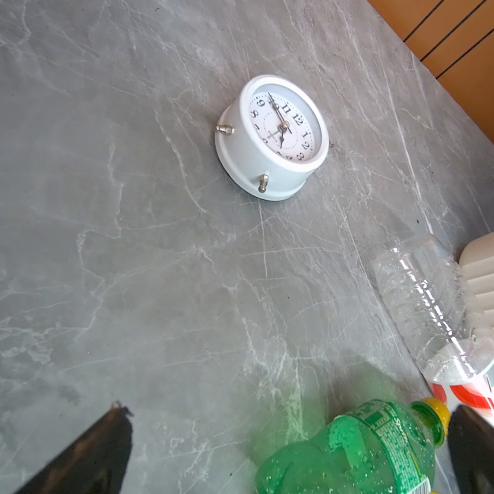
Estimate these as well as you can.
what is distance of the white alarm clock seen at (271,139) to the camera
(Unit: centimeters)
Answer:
That's 25.4 centimeters.
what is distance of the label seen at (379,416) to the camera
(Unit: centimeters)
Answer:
That's 22.3 centimeters.
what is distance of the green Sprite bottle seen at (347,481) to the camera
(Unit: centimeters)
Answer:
That's 18.3 centimeters.
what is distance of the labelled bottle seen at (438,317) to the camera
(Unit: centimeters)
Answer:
That's 27.1 centimeters.
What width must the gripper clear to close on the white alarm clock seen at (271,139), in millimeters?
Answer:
Looks like 74 millimeters.
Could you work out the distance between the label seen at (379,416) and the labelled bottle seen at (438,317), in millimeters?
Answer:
It's about 93 millimeters.
